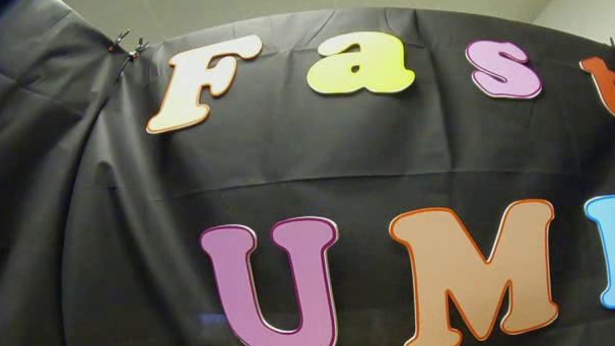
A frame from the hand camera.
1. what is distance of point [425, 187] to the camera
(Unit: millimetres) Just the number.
558
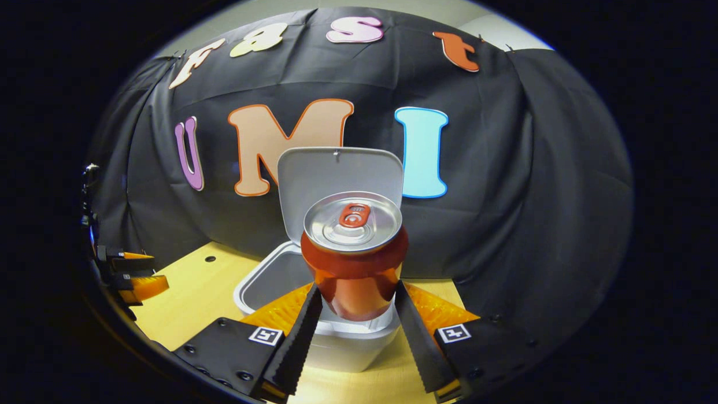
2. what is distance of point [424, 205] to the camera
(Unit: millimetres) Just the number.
514
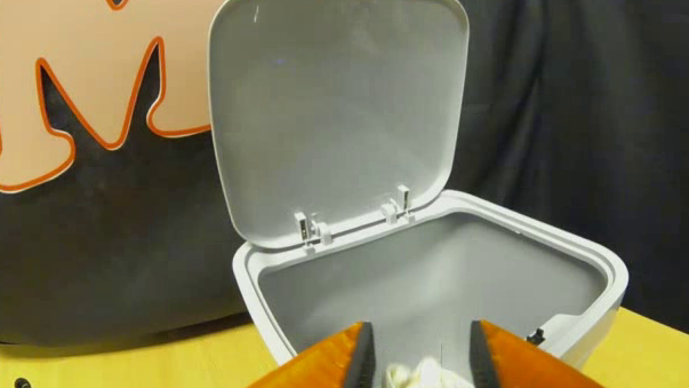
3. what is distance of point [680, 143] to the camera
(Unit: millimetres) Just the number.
440
